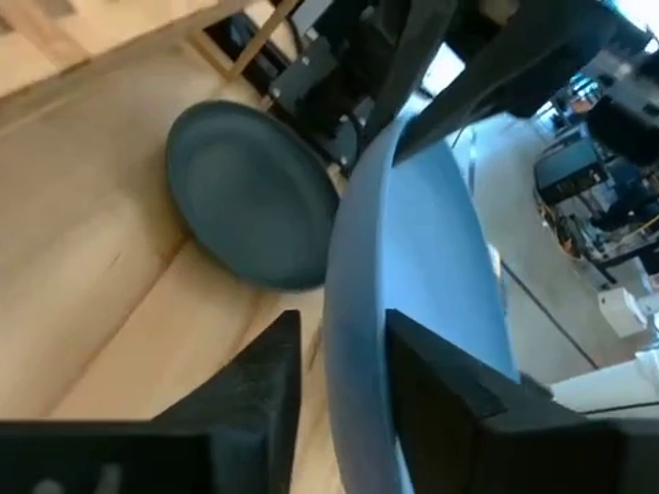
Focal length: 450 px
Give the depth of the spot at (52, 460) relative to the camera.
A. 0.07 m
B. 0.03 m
B

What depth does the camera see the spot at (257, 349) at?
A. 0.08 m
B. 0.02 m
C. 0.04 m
A

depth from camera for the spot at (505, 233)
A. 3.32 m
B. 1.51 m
A

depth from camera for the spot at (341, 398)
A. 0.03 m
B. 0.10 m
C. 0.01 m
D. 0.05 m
B

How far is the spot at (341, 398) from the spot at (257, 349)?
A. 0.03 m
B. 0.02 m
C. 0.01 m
A

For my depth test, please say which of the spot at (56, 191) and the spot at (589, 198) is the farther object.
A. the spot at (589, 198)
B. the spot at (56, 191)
A

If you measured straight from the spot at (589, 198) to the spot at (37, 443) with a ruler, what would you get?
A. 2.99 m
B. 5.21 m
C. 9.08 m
B

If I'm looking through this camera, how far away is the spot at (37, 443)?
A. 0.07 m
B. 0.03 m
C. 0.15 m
B

